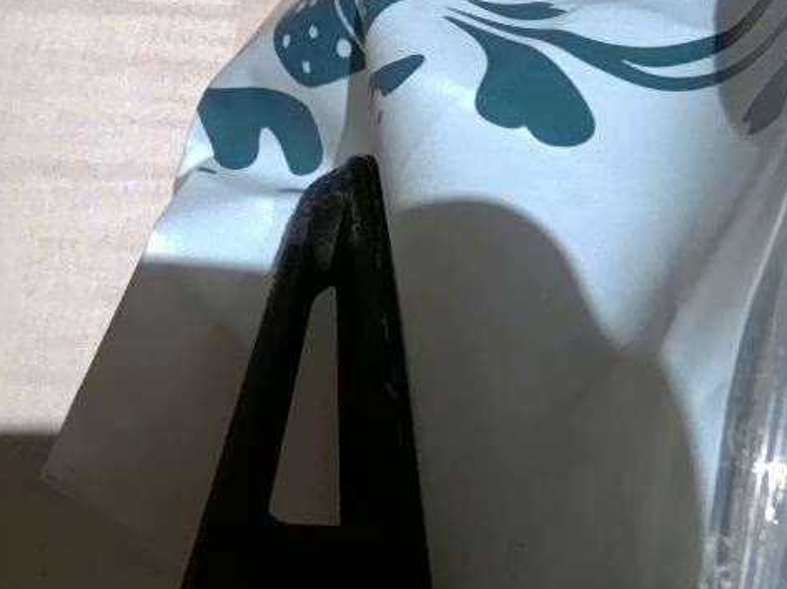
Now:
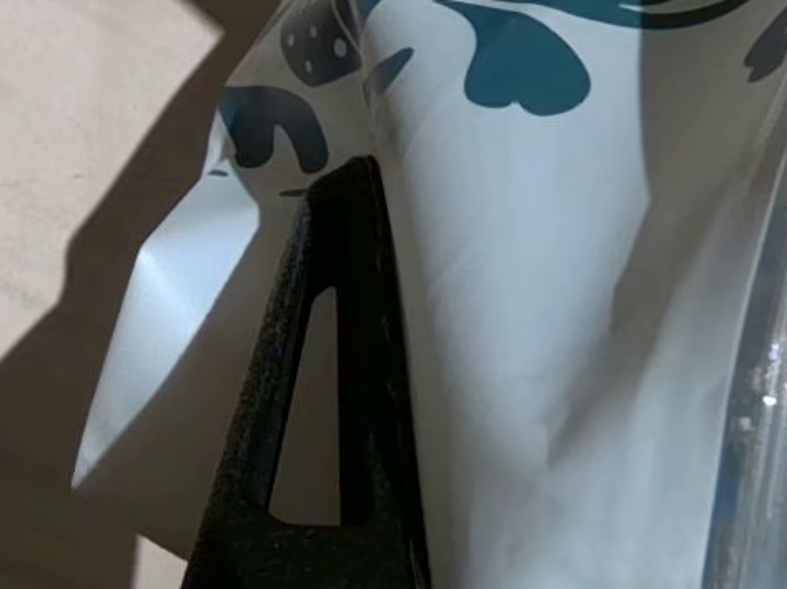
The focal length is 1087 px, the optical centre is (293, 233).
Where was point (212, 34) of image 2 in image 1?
hidden
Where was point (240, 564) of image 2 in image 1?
on the gripper
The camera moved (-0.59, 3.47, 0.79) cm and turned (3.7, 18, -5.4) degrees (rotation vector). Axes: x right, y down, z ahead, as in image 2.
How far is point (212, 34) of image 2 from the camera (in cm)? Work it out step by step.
Match in image 1: hidden, so can't triangulate
Estimated depth ≈ 26.2 cm
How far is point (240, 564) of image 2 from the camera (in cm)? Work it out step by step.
Match in image 1: it moves with the camera, so can't triangulate
Estimated depth ≈ 7.5 cm
